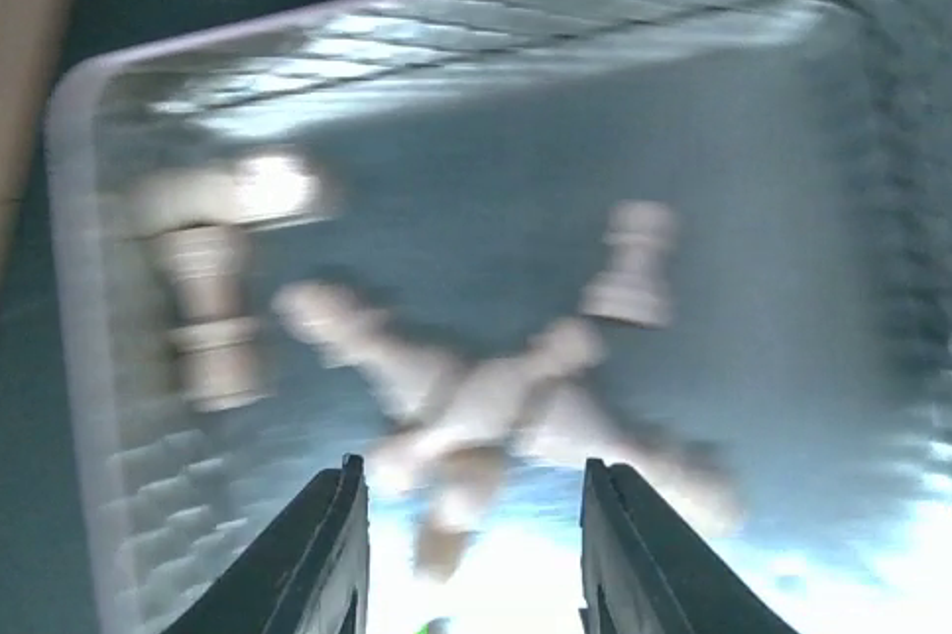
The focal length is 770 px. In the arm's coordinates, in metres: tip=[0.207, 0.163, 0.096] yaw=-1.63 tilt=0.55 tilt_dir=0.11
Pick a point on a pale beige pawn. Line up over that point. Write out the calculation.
Pale beige pawn: at (567, 430)
Where the gripper would land: (511, 415)
Error right in the picture ≈ 0.013 m
Error up in the picture ≈ -0.003 m
Picture right, in the arm's axes = (cos(yaw), sin(yaw)) = (cos(-1.63), sin(-1.63)) = (-0.059, -0.998)
Picture up, in the arm's axes = (-sin(yaw), cos(yaw)) = (0.998, -0.059)
Move = error right × picture right + error up × picture up = 0.013 × (-0.059, -0.998) + (-0.003) × (0.998, -0.059) = (-0.004, -0.013) m
New position = tip + move = (0.207, 0.163) + (-0.004, -0.013) = (0.203, 0.150) m
Length of the move = √((-0.004)² + (-0.013)²) = 0.014 m
Lined up before the move (within 0.02 m)? 0.014 < 0.02, so yes
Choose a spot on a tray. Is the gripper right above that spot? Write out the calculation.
Tray: at (795, 79)
Where the gripper would land: (511, 415)
Error right in the picture ≈ 0.068 m
Error up in the picture ≈ 0.077 m
Picture right, in the arm's axes = (cos(yaw), sin(yaw)) = (cos(-1.63), sin(-1.63)) = (-0.059, -0.998)
Picture up, in the arm's axes = (-sin(yaw), cos(yaw)) = (0.998, -0.059)
Move = error right × picture right + error up × picture up = 0.068 × (-0.059, -0.998) + 0.077 × (0.998, -0.059) = (0.073, -0.072) m
New position = tip + move = (0.207, 0.163) + (0.073, -0.072) = (0.280, 0.091) m
Length of the move = √(0.073² + (-0.072)²) = 0.103 m
Lined up (within 0.02 m)? 0.103 ≥ 0.02, so no
